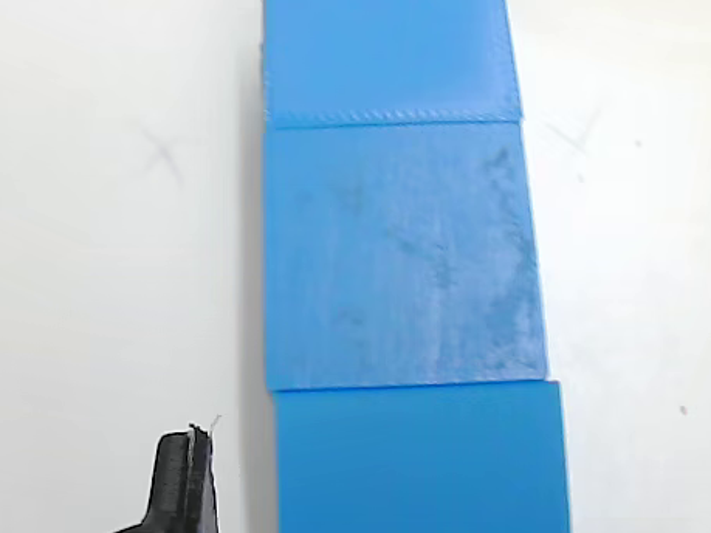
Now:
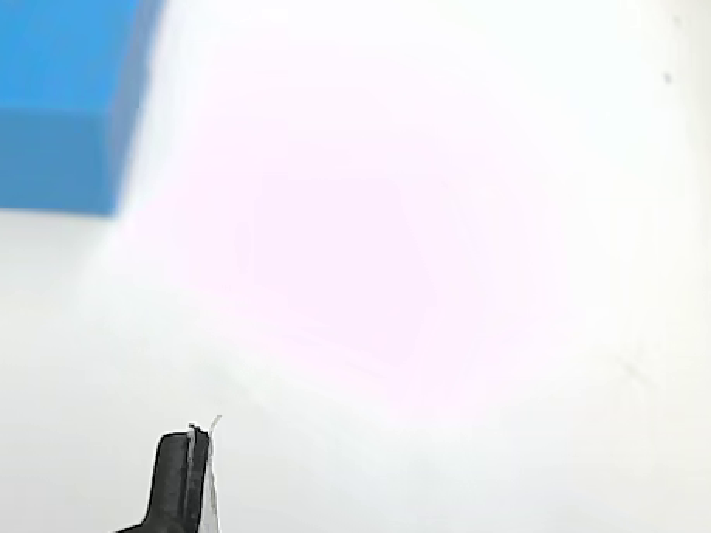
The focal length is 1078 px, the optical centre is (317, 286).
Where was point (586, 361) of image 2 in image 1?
out of view
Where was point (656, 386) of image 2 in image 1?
out of view
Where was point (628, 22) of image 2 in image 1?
out of view
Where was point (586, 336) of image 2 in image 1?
out of view
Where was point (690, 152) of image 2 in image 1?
out of view
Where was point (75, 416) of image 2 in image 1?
out of view
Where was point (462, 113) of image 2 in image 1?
out of view
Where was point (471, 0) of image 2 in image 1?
out of view
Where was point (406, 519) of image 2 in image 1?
out of view
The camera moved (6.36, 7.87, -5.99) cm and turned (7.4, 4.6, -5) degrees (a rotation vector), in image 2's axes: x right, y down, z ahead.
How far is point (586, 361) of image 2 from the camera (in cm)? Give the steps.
Same point in image 1: out of view, so can't triangulate
Depth by eye ≈ 27.4 cm
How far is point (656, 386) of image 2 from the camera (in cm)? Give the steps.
Same point in image 1: out of view, so can't triangulate
Depth by eye ≈ 27.3 cm
